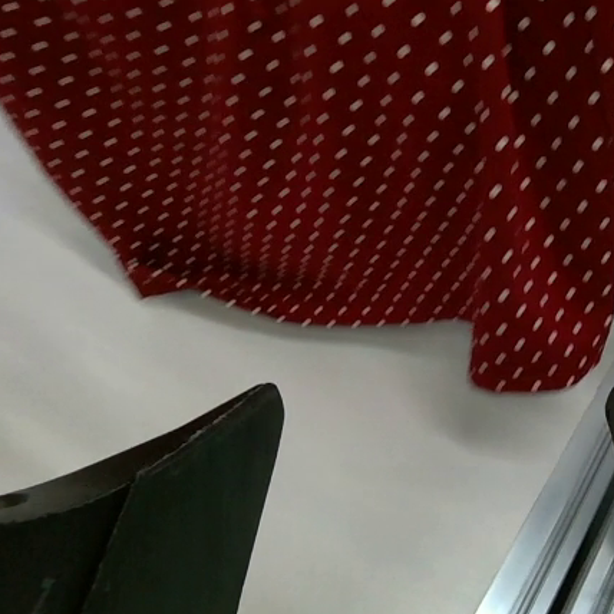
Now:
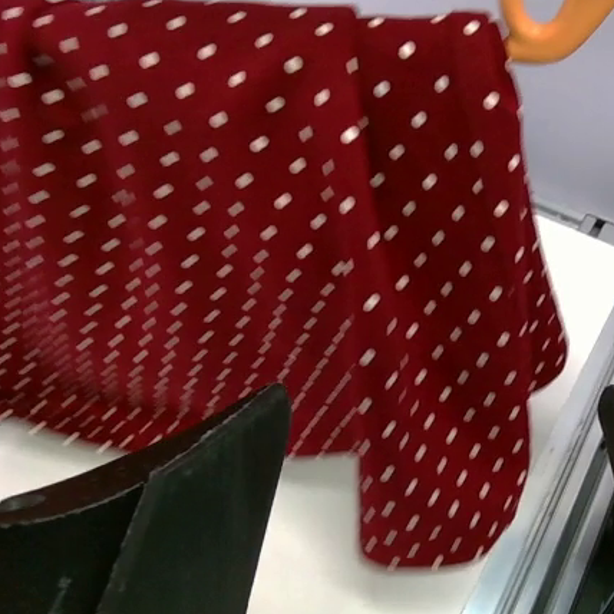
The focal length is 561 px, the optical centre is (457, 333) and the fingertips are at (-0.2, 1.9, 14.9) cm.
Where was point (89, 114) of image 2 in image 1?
[283, 6]
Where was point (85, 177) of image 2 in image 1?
[272, 61]
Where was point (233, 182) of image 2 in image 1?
[393, 54]
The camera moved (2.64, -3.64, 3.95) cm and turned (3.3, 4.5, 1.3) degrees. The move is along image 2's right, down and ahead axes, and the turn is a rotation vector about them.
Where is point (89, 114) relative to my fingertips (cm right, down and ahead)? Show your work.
Match in image 1: (283, 6)
Lens distortion: small
Without the rotation = (283, 6) rotated by (-3.3, -4.5, -1.3) degrees = (233, 44)
Disparity in x = 233 − 89 = 144 px
Pixels from centre = 233 − 457 = -224 px
Depth = (focal length × move right − pixels from centre × move ahead) ÷ disparity = (561 × 2.64 − (-224) × 3.95) ÷ 144 = (1481.04 − (-884.8)) ÷ 144 = 2365.84 ÷ 144 = 16.4 cm
Right of the camera ≈ -10.9 cm
Down from the camera ≈ -6.5 cm
From the fingertips = (right, down, depth) − fingertips = (-10.9, -6.5, 16.4) − (-0.2, 1.9, 14.9) = (-10.7, -8.4, 1.5) cm
Would closing now pinch that exact spot? no
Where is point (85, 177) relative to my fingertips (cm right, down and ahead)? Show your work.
Match in image 1: (272, 61)
Lens distortion: small
Without the rotation = (272, 61) rotated by (-3.3, -4.5, -1.3) degrees = (221, 97)
Disparity in x = 221 − 85 = 136 px
Pixels from centre = 221 − 457 = -236 px
Depth = (focal length × move right − pixels from centre × move ahead) ÷ disparity = (561 × 2.64 − (-236) × 3.95) ÷ 136 = (1481.04 − (-932.2)) ÷ 136 = 2413.24 ÷ 136 = 17.7 cm
Right of the camera ≈ -11.9 cm
Down from the camera ≈ -5.0 cm
From the fingertips = (right, down, depth) − fingertips = (-11.9, -5.0, 17.7) − (-0.2, 1.9, 14.9) = (-11.7, -6.9, 2.8) cm
Would closing now pinch that exact spot? no
